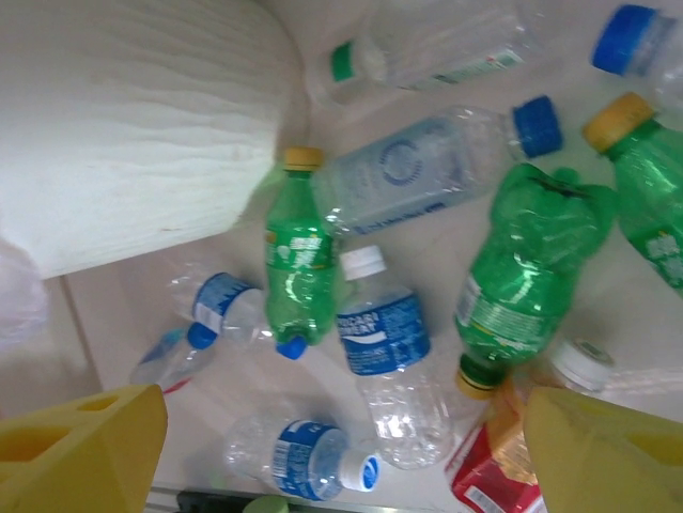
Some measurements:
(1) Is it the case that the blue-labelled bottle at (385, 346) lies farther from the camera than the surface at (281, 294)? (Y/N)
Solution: N
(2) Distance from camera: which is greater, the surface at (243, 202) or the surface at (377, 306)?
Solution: The surface at (243, 202) is the more distant one.
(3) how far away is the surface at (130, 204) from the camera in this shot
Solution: 25.0 cm from the camera.
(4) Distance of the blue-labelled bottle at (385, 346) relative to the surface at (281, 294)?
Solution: Approximately 9.9 cm.
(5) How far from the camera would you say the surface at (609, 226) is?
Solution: Its depth is about 21.1 cm.
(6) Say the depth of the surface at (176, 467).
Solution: It's 60.5 cm away.
